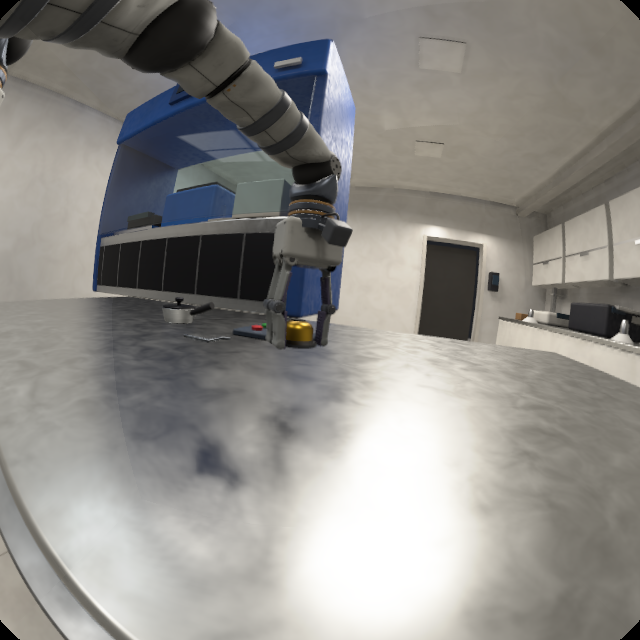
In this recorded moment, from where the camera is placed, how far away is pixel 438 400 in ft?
1.142

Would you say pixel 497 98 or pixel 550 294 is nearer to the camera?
pixel 497 98

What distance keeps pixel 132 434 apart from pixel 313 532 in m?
0.176

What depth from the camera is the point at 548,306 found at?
428.9cm

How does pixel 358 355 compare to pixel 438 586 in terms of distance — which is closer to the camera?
pixel 438 586

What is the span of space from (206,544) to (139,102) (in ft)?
14.556

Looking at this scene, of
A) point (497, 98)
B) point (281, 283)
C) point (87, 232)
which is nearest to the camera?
point (281, 283)

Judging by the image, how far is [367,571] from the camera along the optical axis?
0.092 meters

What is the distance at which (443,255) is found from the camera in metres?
5.407

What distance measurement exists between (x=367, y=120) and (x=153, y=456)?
13.288 ft

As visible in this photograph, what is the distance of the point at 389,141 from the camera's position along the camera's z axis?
337.0cm

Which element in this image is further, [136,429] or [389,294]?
[389,294]

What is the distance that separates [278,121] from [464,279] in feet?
20.050

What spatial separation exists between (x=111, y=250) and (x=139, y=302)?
888mm

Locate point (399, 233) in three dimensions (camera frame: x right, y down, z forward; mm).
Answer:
(1704, -1854, 5292)

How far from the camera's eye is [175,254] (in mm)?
1392

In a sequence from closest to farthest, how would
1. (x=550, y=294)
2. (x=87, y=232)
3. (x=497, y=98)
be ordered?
(x=497, y=98), (x=87, y=232), (x=550, y=294)

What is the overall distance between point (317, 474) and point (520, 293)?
20.615ft

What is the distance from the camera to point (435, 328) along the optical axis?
5594 millimetres

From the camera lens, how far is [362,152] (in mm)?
3864

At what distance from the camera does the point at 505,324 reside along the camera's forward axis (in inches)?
150.38

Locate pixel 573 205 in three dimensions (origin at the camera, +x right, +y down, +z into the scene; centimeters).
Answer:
(494.6, -223.4, 310.2)

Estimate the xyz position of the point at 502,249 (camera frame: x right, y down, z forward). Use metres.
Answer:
(3.968, -1.533, 4.662)
